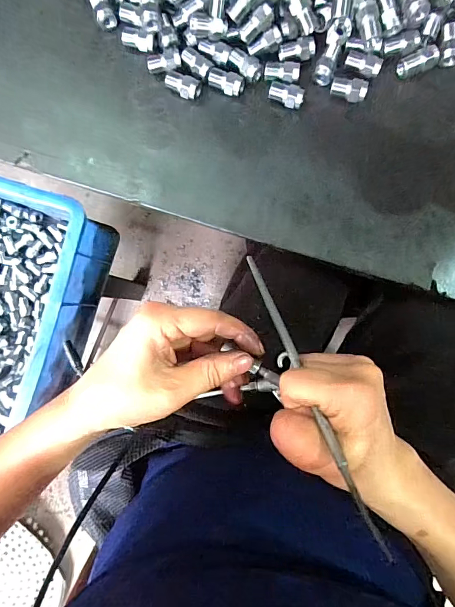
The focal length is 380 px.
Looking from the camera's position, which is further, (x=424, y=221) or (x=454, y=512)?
(x=424, y=221)

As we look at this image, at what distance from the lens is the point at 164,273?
36.38 inches

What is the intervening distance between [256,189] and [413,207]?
5.16 inches

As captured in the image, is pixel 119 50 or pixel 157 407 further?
pixel 119 50

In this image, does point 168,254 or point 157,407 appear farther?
point 168,254

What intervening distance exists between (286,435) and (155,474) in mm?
250

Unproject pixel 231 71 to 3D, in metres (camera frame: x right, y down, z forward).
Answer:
(0.003, -0.194, 0.317)

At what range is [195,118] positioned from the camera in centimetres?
33.3

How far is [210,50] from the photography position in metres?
0.319

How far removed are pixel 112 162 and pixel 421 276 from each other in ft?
0.930

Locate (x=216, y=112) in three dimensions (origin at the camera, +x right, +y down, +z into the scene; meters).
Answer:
(-0.010, -0.168, 0.332)

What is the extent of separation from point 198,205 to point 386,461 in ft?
0.798

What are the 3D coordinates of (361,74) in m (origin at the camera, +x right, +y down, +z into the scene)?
(0.110, -0.189, 0.311)

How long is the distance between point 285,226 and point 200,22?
0.581ft

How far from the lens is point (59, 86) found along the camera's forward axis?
0.344 meters

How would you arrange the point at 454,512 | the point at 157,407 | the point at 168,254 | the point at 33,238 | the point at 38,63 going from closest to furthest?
the point at 157,407
the point at 454,512
the point at 38,63
the point at 33,238
the point at 168,254

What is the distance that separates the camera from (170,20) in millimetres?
325

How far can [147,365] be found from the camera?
22.7cm

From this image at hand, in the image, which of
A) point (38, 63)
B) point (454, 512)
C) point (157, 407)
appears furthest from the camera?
point (38, 63)

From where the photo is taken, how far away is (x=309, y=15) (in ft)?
1.000

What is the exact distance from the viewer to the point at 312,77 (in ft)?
1.058

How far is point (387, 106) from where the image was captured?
0.318 metres

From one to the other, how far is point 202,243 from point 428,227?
655 millimetres
